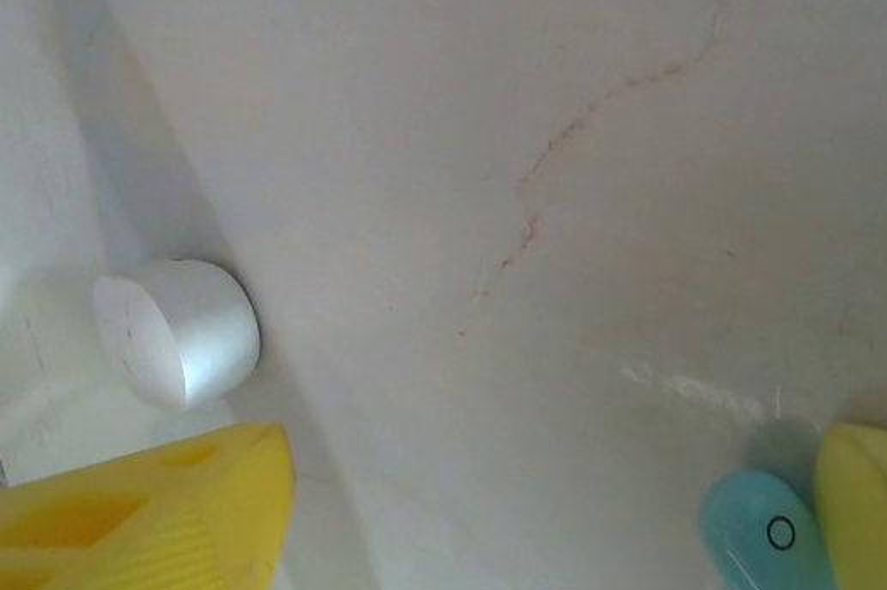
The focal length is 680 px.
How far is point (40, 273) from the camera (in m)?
0.33
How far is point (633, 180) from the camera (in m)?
0.10
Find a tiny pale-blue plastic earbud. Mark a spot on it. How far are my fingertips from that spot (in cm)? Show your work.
Where the fingertips would meet: pixel (555, 457), depth ≈ 9.4 cm
Tiny pale-blue plastic earbud: pixel (760, 534), depth ≈ 8.8 cm
Ahead = object depth - fingertip depth = 8.8 - 9.4 = -0.6 cm
Right of the fingertips ≈ 2.7 cm
Down from the fingertips ≈ 0.8 cm
Straight-line distance = √(ahead² + right² + down²) = √((-0.6)² + 2.7² + 0.8²) = 2.9 cm
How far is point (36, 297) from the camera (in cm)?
34.3
